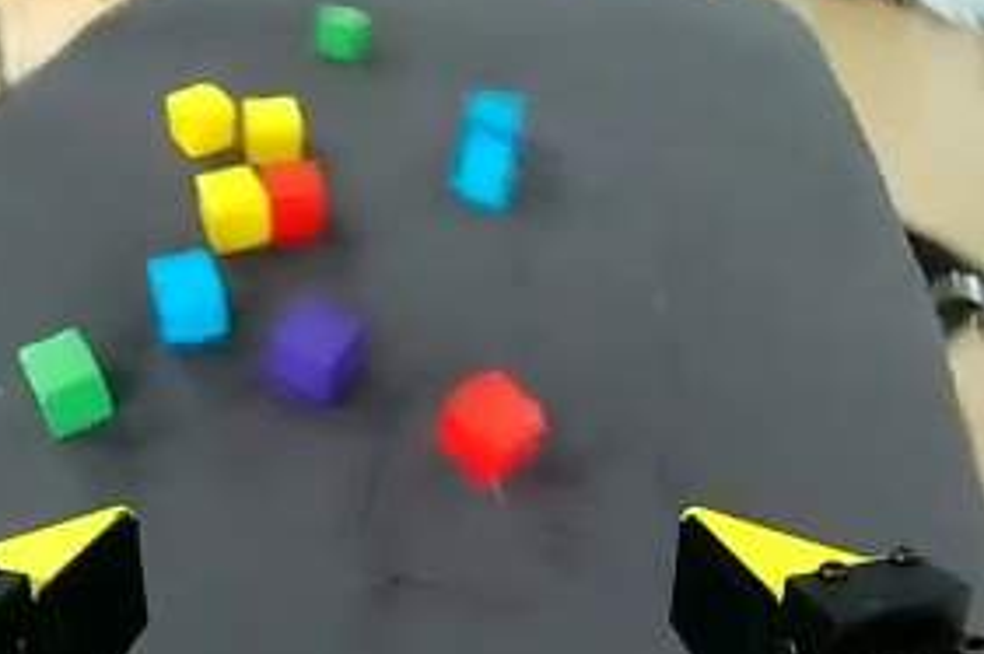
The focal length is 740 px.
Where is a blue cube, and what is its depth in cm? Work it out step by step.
Pixel: (183, 285)
Opposite edges: (181, 252), (199, 345)
Size in pixels = sqrt((199 - 181)**2 + (345 - 252)**2) = 95 px
True size ~ 4.4 cm
Depth = focal length * true size / size in pixels = 740 * 4.4 / 95 = 34.3 cm
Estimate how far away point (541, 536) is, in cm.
28.3
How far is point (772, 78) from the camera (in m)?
0.631
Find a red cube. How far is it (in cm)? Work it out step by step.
Pixel: (495, 424)
Opposite edges: (455, 391), (527, 463)
Size in pixels = sqrt((527 - 455)**2 + (463 - 391)**2) = 102 px
True size ~ 4.2 cm
Depth = focal length * true size / size in pixels = 740 * 4.2 / 102 = 30.5 cm
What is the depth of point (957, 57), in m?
3.091
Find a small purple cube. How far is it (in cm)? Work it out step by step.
Pixel: (316, 358)
Opposite edges: (309, 403), (324, 303)
Size in pixels = sqrt((324 - 309)**2 + (403 - 303)**2) = 101 px
True size ~ 4.4 cm
Depth = focal length * true size / size in pixels = 740 * 4.4 / 101 = 32.2 cm
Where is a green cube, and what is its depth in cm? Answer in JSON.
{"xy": [68, 382], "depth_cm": 27.2}
